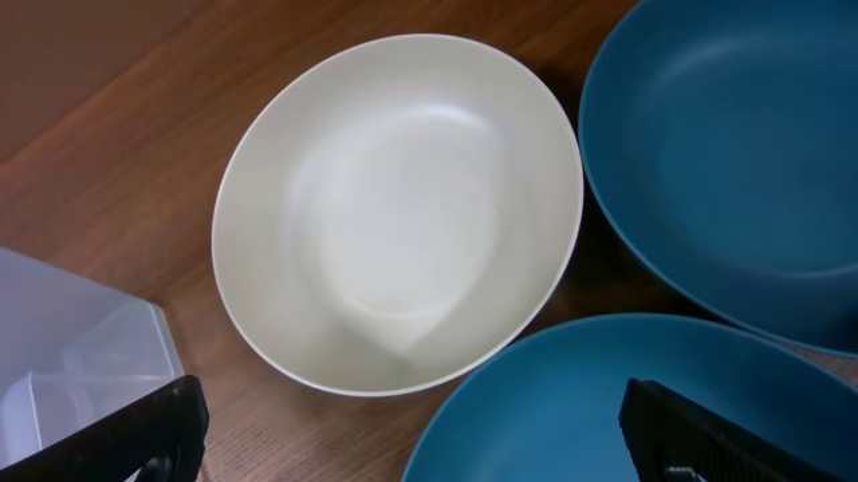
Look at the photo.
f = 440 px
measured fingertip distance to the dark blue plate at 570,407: 14 centimetres
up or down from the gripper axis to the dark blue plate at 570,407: Down
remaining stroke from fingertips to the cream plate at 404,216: 18 centimetres
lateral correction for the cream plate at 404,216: Left
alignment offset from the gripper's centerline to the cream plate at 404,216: 1 centimetre left; 3 centimetres down
